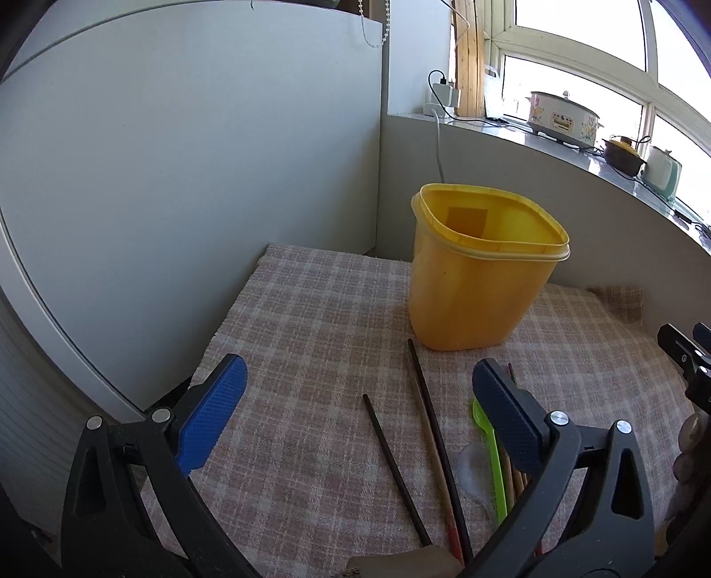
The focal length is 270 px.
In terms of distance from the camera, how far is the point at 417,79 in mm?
474

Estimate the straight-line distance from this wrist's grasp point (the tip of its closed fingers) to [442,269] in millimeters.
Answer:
107

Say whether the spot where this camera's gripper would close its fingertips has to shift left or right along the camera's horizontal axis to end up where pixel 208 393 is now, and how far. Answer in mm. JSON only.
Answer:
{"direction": "left", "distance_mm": 49}

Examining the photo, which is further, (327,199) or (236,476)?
(327,199)

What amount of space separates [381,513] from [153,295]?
0.34 m

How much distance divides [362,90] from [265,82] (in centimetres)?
19.8

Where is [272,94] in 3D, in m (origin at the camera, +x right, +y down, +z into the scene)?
(-0.110, -0.245, 0.287)

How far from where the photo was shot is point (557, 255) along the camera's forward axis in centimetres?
17.7

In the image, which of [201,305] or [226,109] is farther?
[201,305]

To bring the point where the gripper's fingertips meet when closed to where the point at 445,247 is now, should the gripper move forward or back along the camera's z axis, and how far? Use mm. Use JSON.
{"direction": "forward", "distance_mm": 56}

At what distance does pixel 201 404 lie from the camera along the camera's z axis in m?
0.07

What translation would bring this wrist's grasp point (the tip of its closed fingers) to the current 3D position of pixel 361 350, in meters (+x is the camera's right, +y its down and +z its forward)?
(0.006, 0.036, 0.141)

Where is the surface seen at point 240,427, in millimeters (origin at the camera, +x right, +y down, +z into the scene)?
(-100, 128, 198)

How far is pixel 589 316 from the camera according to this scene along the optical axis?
297mm

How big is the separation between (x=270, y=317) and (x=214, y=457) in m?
0.17

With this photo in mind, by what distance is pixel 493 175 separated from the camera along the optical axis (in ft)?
1.28

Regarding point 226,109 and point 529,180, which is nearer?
point 226,109

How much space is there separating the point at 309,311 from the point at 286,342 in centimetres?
4.9

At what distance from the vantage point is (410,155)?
1.575ft

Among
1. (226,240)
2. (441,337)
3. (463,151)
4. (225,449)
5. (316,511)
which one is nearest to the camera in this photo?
(316,511)

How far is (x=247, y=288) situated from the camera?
1.105ft

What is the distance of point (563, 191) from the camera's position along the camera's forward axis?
0.32m

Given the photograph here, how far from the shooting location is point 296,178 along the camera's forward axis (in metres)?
0.39

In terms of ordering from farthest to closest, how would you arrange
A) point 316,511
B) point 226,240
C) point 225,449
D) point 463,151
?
1. point 463,151
2. point 226,240
3. point 225,449
4. point 316,511

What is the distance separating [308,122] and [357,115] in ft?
0.36

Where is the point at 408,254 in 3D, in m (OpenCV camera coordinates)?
(0.116, -0.060, 0.604)

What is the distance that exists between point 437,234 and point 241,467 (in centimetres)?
24.0
